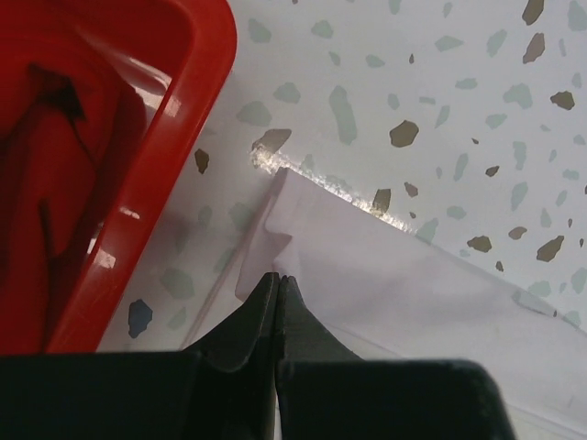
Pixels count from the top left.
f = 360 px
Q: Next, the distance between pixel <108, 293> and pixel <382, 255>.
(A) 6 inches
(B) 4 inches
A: A
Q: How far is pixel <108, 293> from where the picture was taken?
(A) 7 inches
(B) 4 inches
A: B
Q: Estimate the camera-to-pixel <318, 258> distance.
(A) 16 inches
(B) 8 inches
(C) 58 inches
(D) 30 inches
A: B
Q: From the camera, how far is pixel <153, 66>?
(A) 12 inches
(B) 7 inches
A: B
